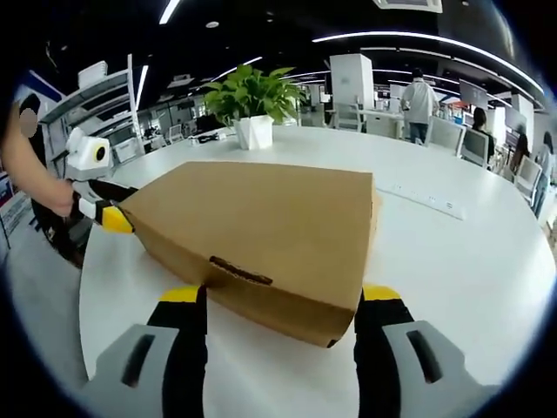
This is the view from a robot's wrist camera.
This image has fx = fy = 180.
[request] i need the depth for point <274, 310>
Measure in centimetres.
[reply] 9.6
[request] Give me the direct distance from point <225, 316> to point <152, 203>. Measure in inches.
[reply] 5.6
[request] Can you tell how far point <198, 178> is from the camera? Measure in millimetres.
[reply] 204
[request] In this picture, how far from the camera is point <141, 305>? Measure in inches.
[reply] 6.0
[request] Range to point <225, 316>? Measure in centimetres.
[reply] 15.0
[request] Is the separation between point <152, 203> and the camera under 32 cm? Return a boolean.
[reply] True
